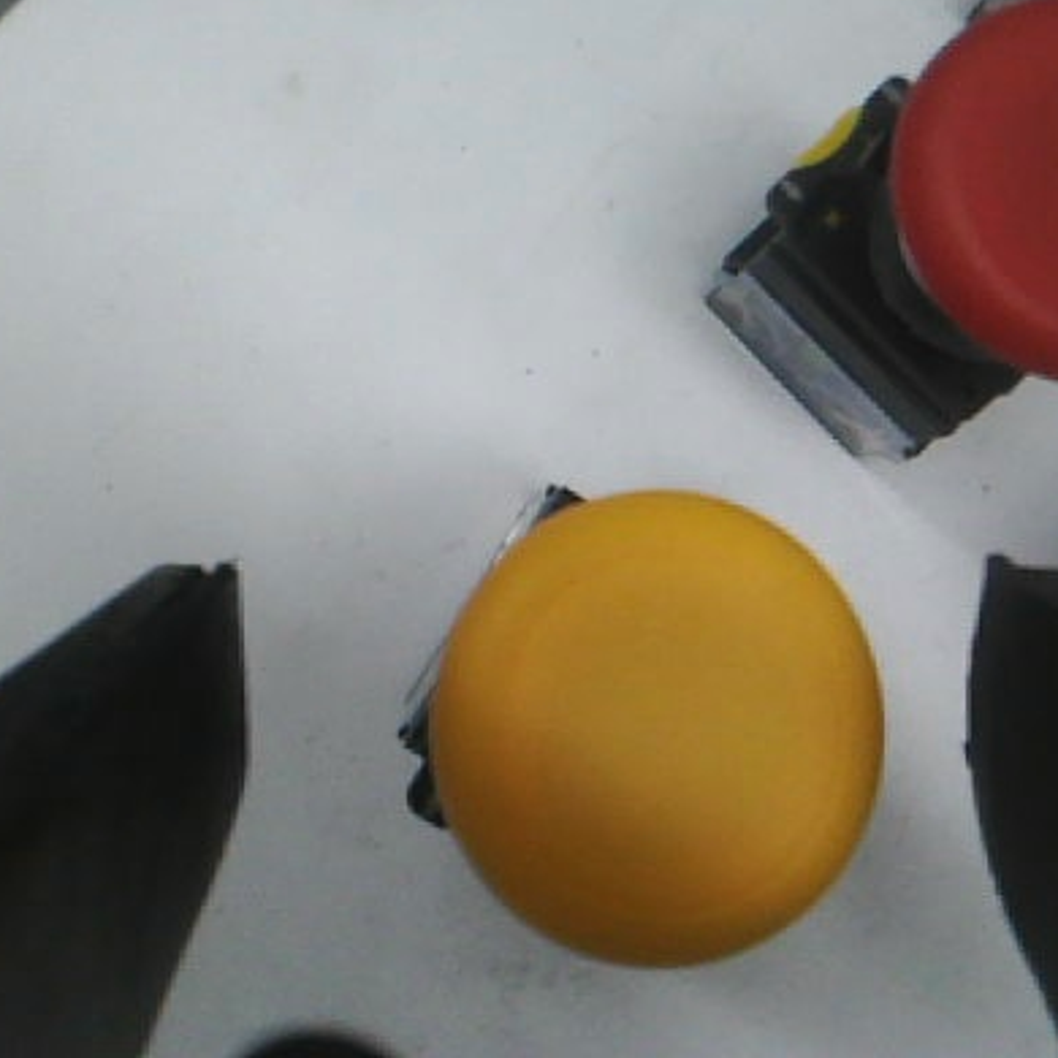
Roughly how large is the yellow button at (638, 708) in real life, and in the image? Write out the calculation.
Real size ≈ 3.8 cm
Endpoints: (496, 566), (820, 891)
Size in pixels = √((820 - 496)² + (891 - 566)²) = 459 px
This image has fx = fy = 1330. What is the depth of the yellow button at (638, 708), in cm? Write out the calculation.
Depth = focal length · real size / size in pixels = 1330 · 3.8 / 459 = 11.0 cm
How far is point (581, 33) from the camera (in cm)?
20.0
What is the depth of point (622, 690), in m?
0.110
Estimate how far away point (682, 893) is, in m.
0.107
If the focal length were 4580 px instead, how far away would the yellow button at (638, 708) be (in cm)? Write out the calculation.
Depth = focal length · real size / size in pixels = 4580 · 3.8 / 459 = 37.9 cm
